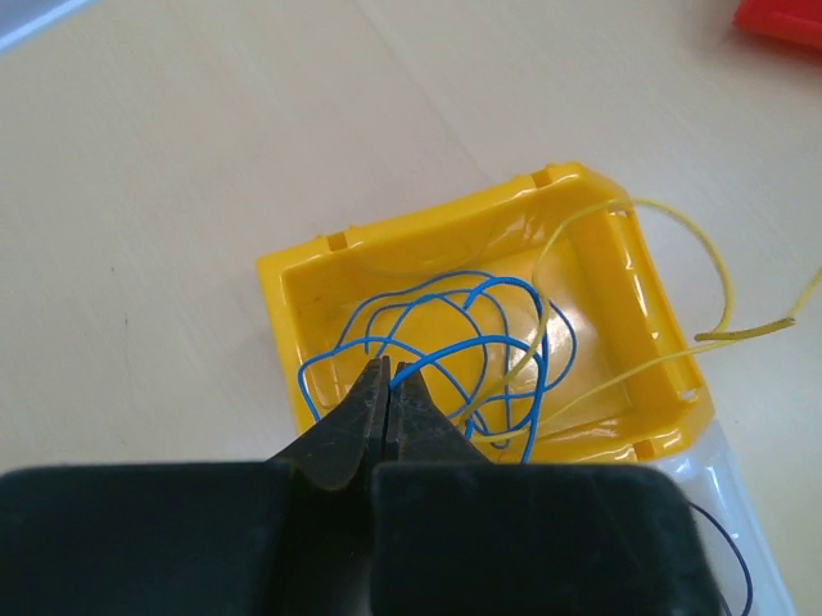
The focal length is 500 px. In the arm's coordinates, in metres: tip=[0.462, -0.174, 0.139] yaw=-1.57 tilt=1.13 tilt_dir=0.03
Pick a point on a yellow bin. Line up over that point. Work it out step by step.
Yellow bin: pixel (275, 308)
Going straight down, the gripper lands at: (415, 400)
Gap right in the image ≈ -0.052 m
Gap up in the image ≈ 0.030 m
Image right, in the arm's axes = (cos(yaw), sin(yaw)) = (cos(-1.57), sin(-1.57)) = (0.001, -1.000)
Image up, in the arm's axes = (-sin(yaw), cos(yaw)) = (1.000, 0.001)
Move = gap right × image right + gap up × image up = -0.052 × (0.001, -1.000) + 0.030 × (1.000, 0.001) = (0.030, 0.052) m
Target = tip + move = (0.462, -0.174) + (0.030, 0.052) = (0.492, -0.122) m
Distance to move = √(0.030² + 0.052²) = 0.060 m
Lined up to begin with (within 0.02 m)? 0.060 ≥ 0.02, so no
